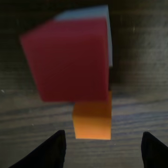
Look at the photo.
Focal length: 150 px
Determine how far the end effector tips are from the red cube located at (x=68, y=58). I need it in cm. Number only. 6.7
